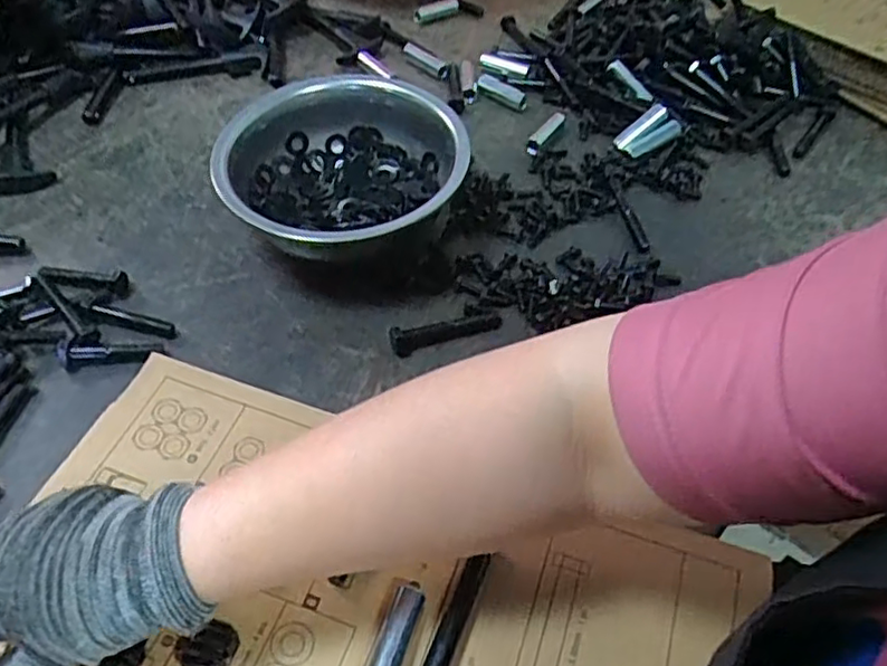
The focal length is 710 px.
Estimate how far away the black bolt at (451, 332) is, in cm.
47.1
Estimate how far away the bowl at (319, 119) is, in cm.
51.3
